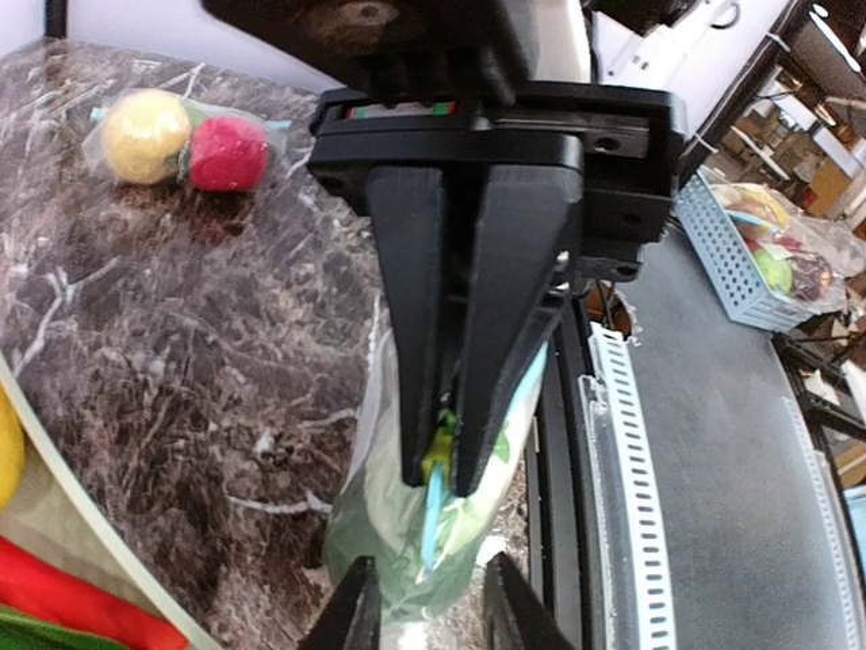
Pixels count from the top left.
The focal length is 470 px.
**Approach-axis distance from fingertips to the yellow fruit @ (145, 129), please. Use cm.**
25.4 centimetres

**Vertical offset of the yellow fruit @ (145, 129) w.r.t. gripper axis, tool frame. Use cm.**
Up: 10.7 centimetres

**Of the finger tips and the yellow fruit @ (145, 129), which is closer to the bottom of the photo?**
The finger tips

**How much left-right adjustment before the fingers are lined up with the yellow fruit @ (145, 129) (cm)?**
Left: 20.9 centimetres

